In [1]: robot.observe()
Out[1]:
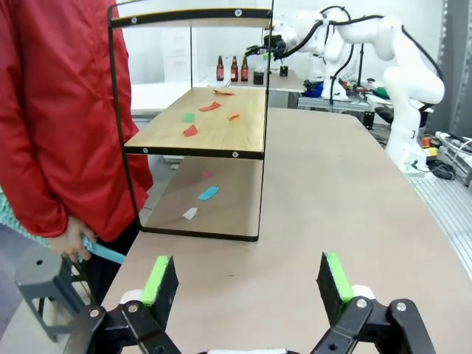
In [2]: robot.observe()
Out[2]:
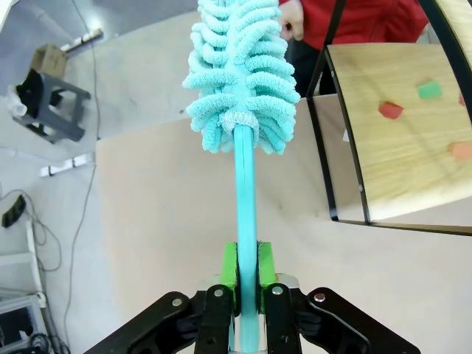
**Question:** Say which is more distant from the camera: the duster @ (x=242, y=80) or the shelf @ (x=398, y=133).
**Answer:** The shelf.

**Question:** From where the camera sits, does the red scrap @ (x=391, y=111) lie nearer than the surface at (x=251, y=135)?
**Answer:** Nope.

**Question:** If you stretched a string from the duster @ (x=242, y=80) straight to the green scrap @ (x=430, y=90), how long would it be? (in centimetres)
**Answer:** ~25 centimetres.

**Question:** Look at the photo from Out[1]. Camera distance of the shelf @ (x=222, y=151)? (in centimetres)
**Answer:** ~35 centimetres.

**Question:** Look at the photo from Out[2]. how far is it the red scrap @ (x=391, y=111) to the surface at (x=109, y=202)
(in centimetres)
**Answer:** ~46 centimetres.

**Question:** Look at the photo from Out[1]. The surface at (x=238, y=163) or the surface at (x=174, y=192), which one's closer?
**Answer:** The surface at (x=174, y=192).

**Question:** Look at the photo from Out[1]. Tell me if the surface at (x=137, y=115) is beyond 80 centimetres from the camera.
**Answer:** Yep.

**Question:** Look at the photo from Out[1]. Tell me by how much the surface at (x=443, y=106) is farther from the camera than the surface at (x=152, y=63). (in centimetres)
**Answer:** ~114 centimetres.

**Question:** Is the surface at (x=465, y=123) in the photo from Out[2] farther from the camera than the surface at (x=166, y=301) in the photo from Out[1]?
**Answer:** Yep.

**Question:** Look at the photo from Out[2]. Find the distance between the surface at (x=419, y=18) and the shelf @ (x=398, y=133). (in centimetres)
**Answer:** ~31 centimetres.

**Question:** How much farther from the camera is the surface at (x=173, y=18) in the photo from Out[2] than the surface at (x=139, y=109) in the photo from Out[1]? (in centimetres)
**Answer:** 41 centimetres.

